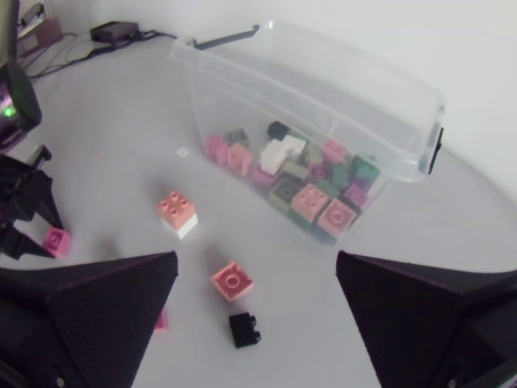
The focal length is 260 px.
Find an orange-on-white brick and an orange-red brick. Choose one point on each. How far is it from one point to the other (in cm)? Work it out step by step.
Orange-on-white brick: at (177, 213), depth ≈ 26.8 cm
Orange-red brick: at (233, 282), depth ≈ 24.9 cm
Offset in the image plane ≈ 9.2 cm
Depth offset = 26.8 - 24.9 = 1.9 cm
Distance = sqrt(offset in the image plane^2 + depth offset^2) = sqrt(9.2^2 + 1.9^2) = 9.4 cm
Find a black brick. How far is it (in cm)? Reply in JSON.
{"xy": [243, 330], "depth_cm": 20.8}
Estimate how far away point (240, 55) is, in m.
0.333
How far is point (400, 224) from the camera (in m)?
0.332
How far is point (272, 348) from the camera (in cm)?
22.3
